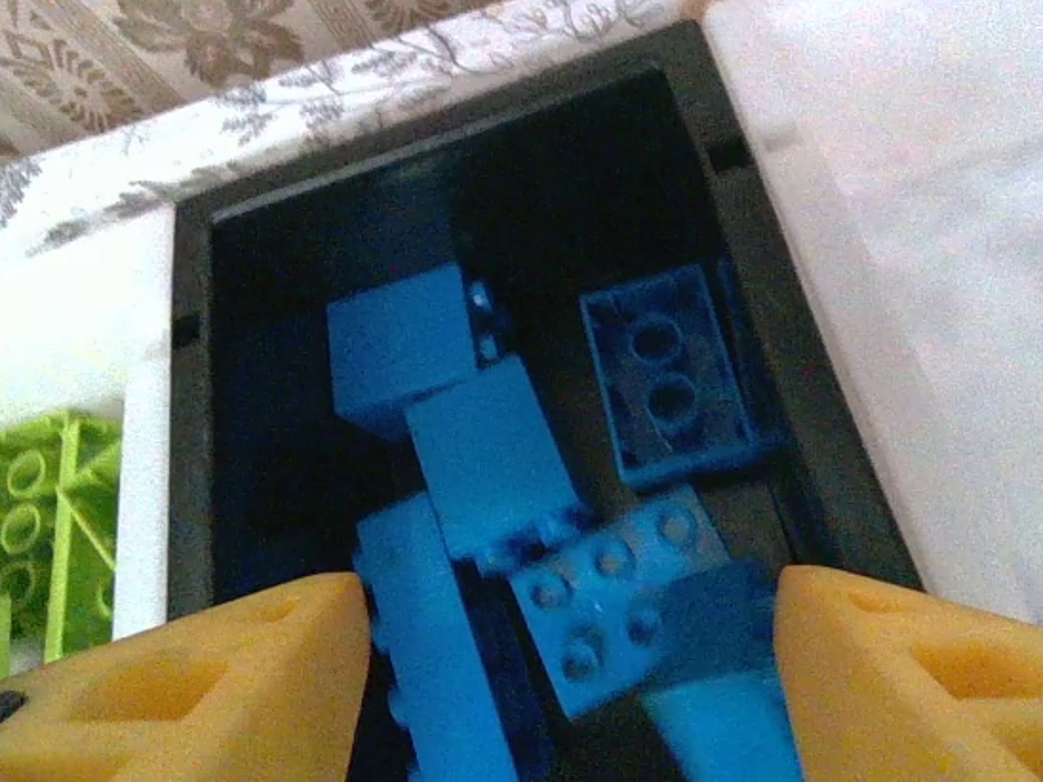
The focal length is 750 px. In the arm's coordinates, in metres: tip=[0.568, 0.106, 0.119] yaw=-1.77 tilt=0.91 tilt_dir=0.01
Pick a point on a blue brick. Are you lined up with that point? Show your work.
Blue brick: pixel (615, 602)
Going straight down, the gripper lands at: (660, 634)
Error right in the image ≈ -0.010 m
Error up in the image ≈ 0.007 m
Image right, in the arm's axes = (cos(yaw), sin(yaw)) = (cos(-1.77), sin(-1.77)) = (-0.198, -0.980)
Image up, in the arm's axes = (-sin(yaw), cos(yaw)) = (0.980, -0.198)
Move = error right * image right + error up * image up = -0.010 * (-0.198, -0.980) + 0.007 * (0.980, -0.198) = (0.009, 0.008) m
Target = tip + move = (0.568, 0.106) + (0.009, 0.008) = (0.577, 0.114) m
Distance to move = sqrt(0.009^2 + 0.008^2) = 0.012 m
Lined up (within 0.02 m)? 0.012 < 0.02, so yes
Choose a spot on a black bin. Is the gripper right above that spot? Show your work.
Black bin: pixel (187, 440)
Going straight down, the gripper lands at: (660, 634)
Error right in the image ≈ -0.079 m
Error up in the image ≈ 0.034 m
Image right, in the arm's axes = (cos(yaw), sin(yaw)) = (cos(-1.77), sin(-1.77)) = (-0.198, -0.980)
Image up, in the arm's axes = (-sin(yaw), cos(yaw)) = (0.980, -0.198)
Move = error right * image right + error up * image up = -0.079 * (-0.198, -0.980) + 0.034 * (0.980, -0.198) = (0.049, 0.071) m
Target = tip + move = (0.568, 0.106) + (0.049, 0.071) = (0.617, 0.177) m
Distance to move = sqrt(0.049^2 + 0.071^2) = 0.086 m
Lined up (within 0.02 m)? 0.086 >= 0.02, so no
